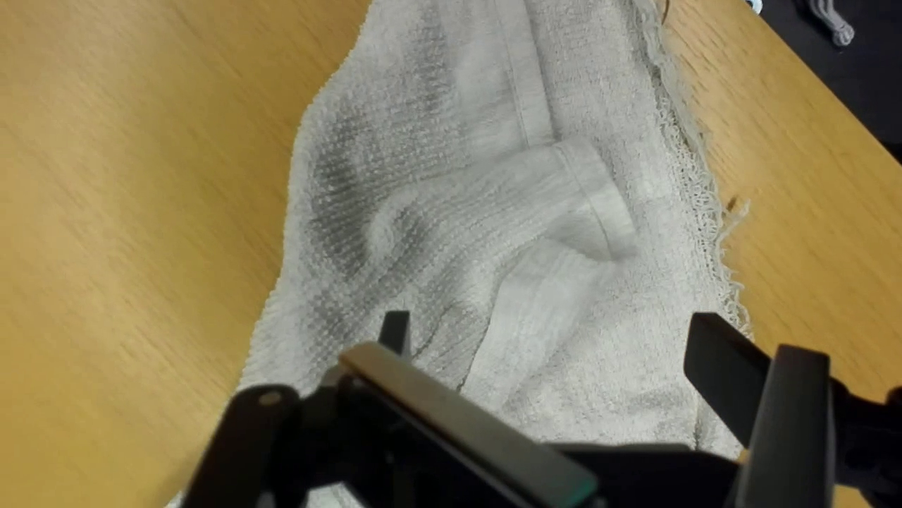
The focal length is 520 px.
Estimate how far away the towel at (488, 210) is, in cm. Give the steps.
Actual size ≈ 20.8 cm
Endpoints: (288, 194), (719, 230)
Apparent size = √((719 − 288)² + (230 − 194)²) = 433 px
Depth = focal length × actual size ÷ apparent size = 520 × 20.8 ÷ 433 = 25.0 cm
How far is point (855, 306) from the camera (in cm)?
25.3
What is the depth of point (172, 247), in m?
0.29
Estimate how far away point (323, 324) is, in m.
0.25
